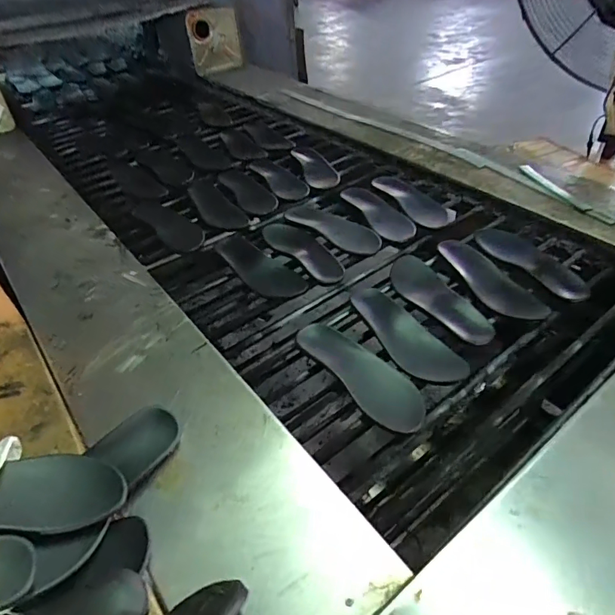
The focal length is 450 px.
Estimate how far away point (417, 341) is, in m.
0.77
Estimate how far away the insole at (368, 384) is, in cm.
74.3
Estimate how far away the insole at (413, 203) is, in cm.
111.7
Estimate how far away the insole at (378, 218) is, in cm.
108.9
